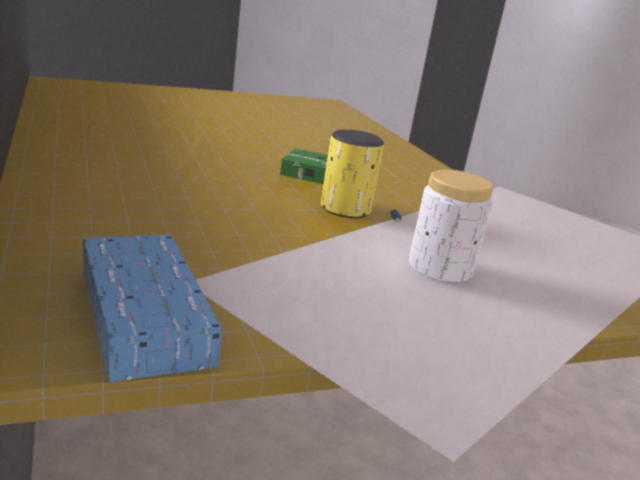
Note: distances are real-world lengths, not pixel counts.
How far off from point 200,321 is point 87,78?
344.5 centimetres

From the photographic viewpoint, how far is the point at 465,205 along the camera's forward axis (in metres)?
0.687

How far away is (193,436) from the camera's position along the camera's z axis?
1.498 meters

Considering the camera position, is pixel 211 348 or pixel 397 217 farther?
pixel 397 217

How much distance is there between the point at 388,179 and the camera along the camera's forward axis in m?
1.077

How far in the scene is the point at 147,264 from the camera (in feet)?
1.909

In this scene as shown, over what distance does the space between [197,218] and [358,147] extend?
0.231 m

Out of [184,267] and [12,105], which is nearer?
[184,267]

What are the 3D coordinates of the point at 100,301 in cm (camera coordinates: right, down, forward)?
(-17.9, 5.0, 51.2)

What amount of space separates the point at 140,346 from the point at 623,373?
1969mm

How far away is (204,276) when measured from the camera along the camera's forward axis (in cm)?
66.0

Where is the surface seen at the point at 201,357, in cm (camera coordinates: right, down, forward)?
(-9.6, 9.5, 50.6)

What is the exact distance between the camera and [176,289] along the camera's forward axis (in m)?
0.547

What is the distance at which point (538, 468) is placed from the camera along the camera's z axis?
1571 millimetres

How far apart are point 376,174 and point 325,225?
0.105 metres

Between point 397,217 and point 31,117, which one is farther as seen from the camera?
point 31,117

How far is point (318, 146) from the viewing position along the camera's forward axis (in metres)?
1.211

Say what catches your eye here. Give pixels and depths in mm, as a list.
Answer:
- box [304,165]: 997 mm
- jar [451,226]: 696 mm
